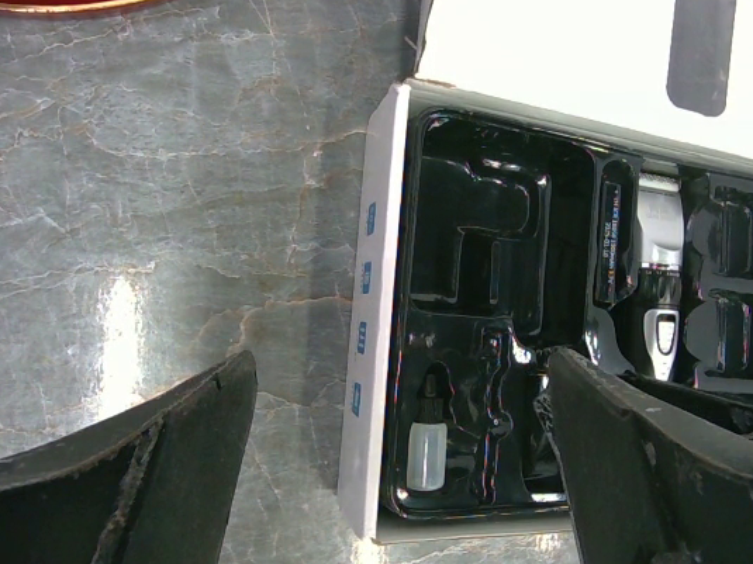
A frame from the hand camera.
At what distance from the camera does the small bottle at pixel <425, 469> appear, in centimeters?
25.7 centimeters.
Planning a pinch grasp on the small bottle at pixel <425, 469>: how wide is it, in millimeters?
17 millimeters.
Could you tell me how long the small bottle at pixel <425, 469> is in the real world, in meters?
0.054 meters.
